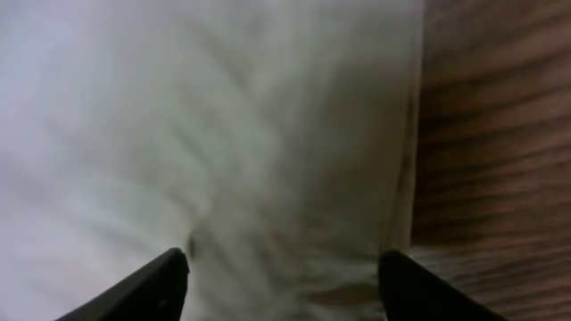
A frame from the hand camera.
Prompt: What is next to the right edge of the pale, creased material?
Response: A brown surface with a wood-like grain is next to it.

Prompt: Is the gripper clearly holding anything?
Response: No firm grip can be seen; its two dark fingertips are apart, close to or touching a pale cloth-like material.

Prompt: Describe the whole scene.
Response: A pale grey, cloth-like material with soft creases fills most of the blurry view. Brown wood-grained surface shows along the right side. Two dark gripper fingertips come in from the bottom edge.

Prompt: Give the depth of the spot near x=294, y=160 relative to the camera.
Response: 0.102 m

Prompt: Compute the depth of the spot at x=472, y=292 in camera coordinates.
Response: 0.105 m

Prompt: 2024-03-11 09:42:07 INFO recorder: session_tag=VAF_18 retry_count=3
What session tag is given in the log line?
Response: VAF_18

